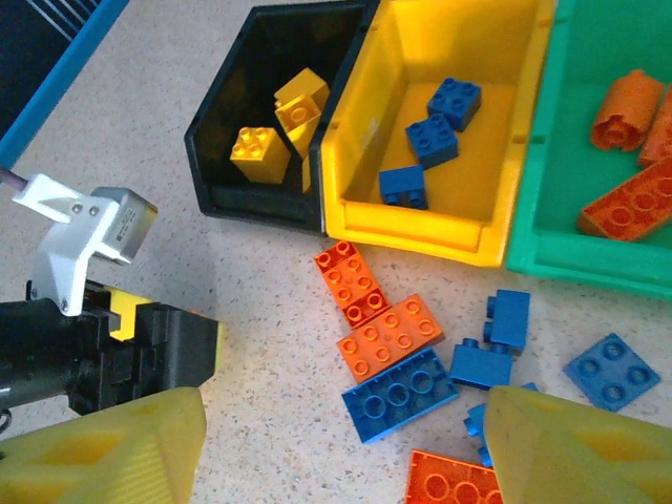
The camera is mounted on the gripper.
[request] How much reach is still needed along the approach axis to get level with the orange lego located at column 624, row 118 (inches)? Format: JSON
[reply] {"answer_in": 8.0}
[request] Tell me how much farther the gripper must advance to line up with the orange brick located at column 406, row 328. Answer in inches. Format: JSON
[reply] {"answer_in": 5.8}
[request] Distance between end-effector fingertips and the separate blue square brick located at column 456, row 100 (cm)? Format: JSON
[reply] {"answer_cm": 28.3}
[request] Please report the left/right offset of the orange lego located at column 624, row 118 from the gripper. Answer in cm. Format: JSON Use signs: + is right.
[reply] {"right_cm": 17.9}
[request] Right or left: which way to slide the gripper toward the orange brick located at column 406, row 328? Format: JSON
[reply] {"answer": "right"}
